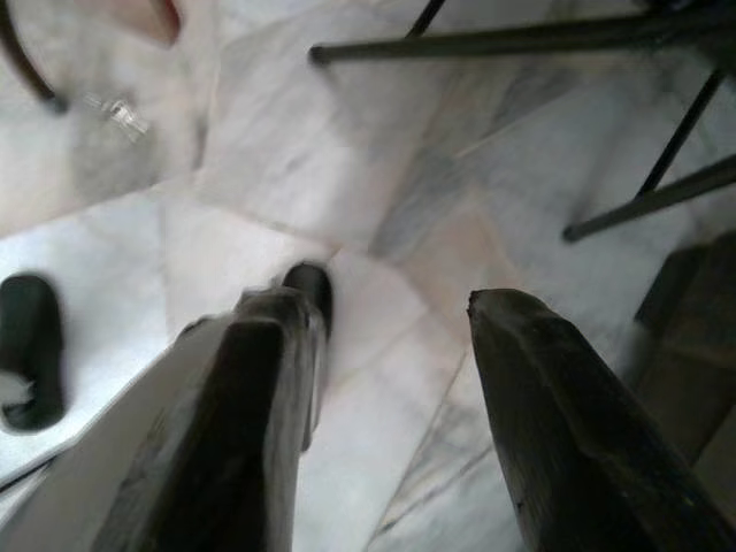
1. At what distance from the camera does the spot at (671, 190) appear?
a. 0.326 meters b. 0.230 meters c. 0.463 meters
c.
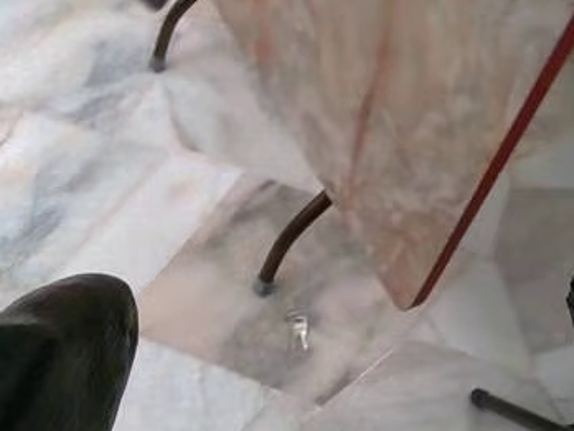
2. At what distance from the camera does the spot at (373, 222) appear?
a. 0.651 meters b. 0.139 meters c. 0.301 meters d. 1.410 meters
a.
